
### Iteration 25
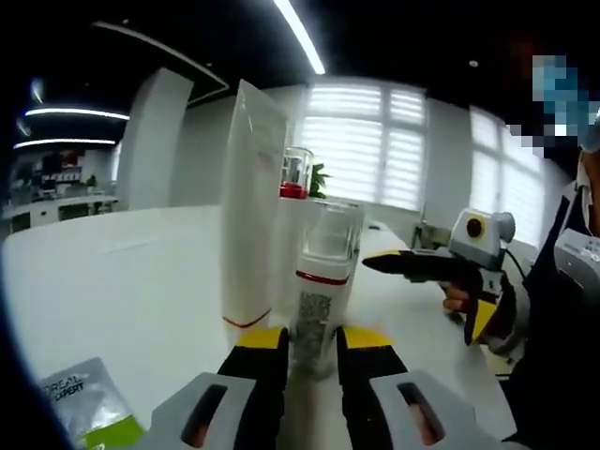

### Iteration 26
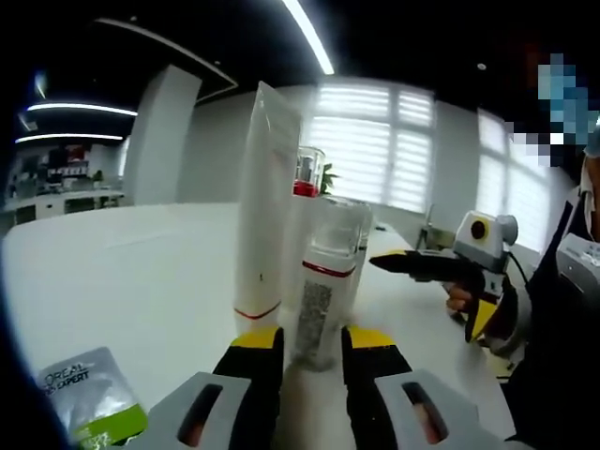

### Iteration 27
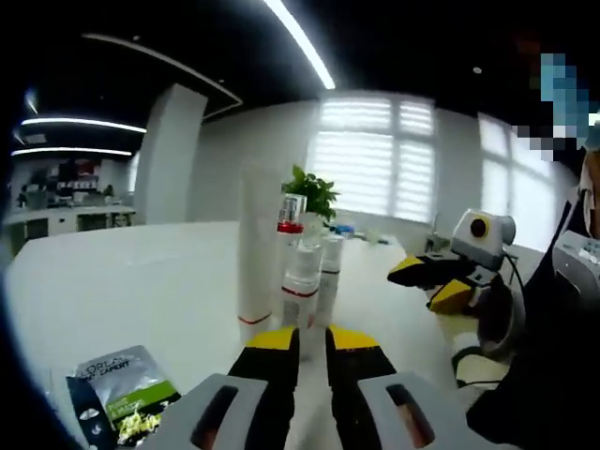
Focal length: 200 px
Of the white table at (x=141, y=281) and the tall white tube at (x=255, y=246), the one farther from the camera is the white table.
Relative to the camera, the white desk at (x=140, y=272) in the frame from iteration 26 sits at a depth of 20 cm.
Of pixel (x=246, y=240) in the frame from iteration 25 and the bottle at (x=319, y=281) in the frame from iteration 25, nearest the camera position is the bottle at (x=319, y=281) in the frame from iteration 25.
